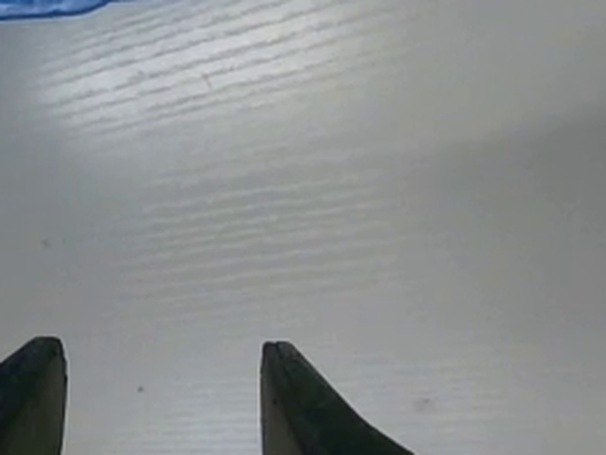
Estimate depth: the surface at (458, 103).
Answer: 10.8 in.
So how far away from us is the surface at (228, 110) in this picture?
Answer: 11.4 in.
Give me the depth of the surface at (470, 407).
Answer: 11.7 in.
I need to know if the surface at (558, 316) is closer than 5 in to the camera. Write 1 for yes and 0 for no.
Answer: 0
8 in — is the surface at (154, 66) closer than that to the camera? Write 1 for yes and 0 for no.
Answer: 0
